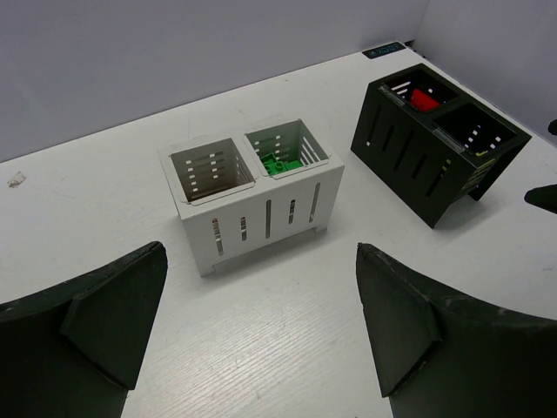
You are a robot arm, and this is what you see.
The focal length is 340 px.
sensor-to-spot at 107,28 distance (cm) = 48.1
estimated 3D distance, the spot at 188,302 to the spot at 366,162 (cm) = 35.0
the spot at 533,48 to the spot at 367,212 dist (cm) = 46.8
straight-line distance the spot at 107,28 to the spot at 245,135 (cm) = 27.4
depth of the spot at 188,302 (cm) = 41.9
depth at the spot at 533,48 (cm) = 62.4
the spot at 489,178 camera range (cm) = 48.5
